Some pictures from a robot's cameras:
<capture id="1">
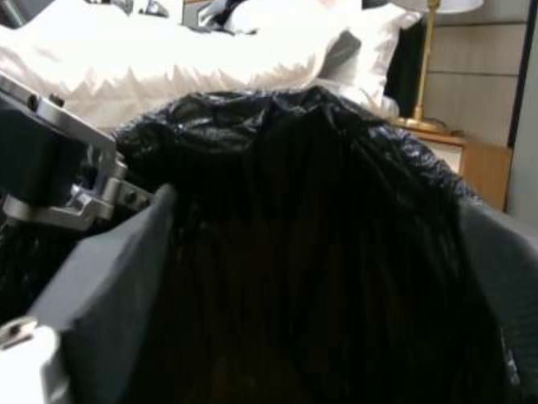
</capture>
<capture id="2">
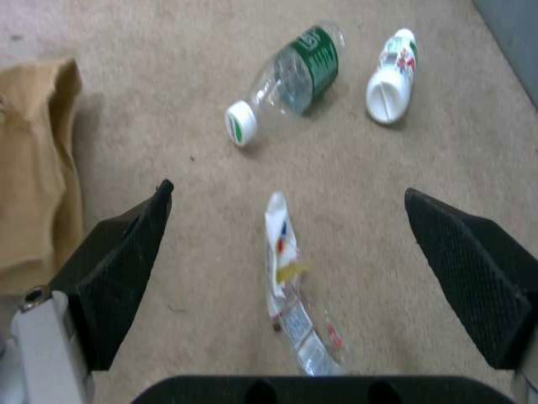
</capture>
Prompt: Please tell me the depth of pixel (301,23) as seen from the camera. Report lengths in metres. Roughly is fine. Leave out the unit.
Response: 0.43

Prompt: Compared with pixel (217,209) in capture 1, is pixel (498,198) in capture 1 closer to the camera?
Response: no

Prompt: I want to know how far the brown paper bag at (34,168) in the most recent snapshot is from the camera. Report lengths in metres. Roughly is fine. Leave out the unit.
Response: 0.21

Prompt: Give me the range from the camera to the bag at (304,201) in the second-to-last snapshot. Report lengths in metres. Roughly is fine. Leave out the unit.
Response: 0.23

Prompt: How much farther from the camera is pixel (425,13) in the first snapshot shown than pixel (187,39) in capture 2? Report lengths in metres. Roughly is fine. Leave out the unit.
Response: 1.06

